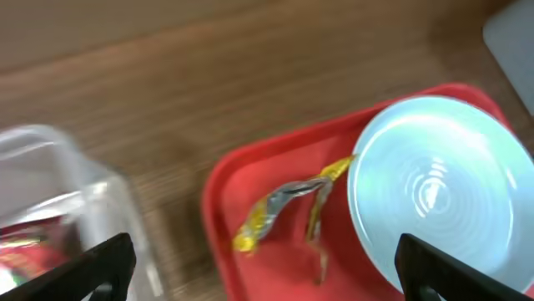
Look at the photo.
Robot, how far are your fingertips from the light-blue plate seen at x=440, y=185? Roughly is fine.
23 cm.

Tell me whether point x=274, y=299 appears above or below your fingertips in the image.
Below.

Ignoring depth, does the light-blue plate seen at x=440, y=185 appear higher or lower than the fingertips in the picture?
Higher.

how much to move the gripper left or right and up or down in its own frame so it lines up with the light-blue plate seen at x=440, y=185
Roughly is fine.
Right: 16 cm, then down: 7 cm.

